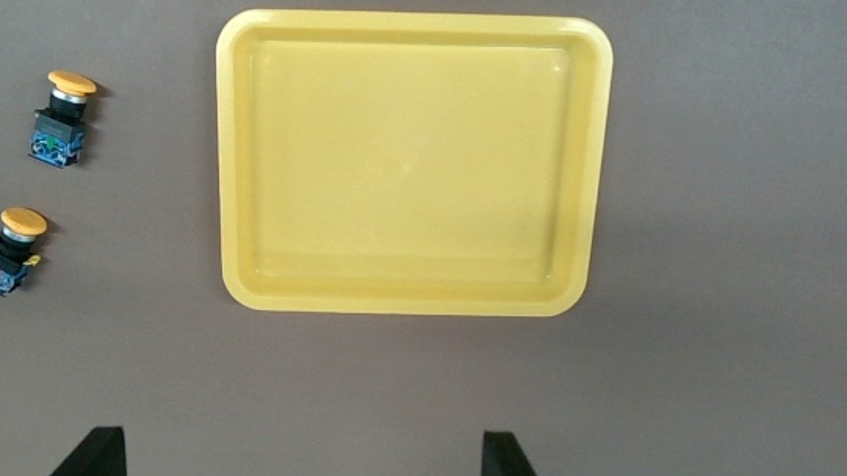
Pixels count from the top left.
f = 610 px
L/R offset from the jaws to the yellow tray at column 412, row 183: 7.1 cm to the right.
distance from camera to the yellow tray: 55.9 cm.
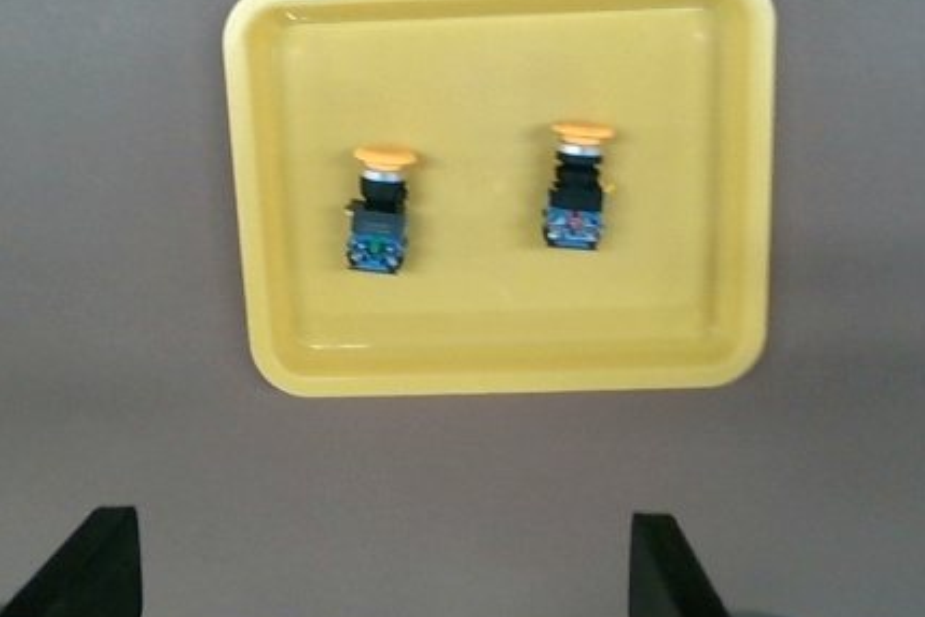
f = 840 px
L/R offset from the jaws to the yellow tray at column 490, row 324: 4.2 cm to the right.
distance from camera to the yellow tray at column 490, row 324: 56.7 cm.
